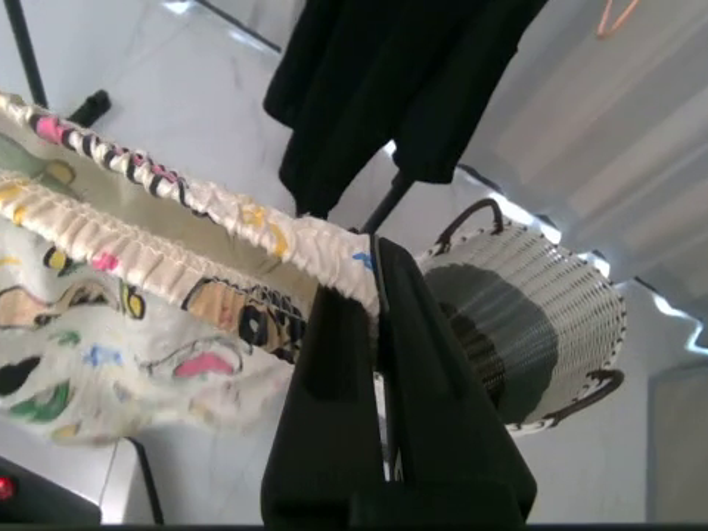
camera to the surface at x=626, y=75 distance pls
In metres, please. 1.099 metres
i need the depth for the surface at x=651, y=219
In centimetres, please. 133.2 centimetres
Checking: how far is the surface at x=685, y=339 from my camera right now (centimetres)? 154.7 centimetres
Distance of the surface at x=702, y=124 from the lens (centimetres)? 110.6 centimetres
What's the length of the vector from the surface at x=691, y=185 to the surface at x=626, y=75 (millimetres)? 332 millimetres
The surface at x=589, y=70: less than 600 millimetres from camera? no
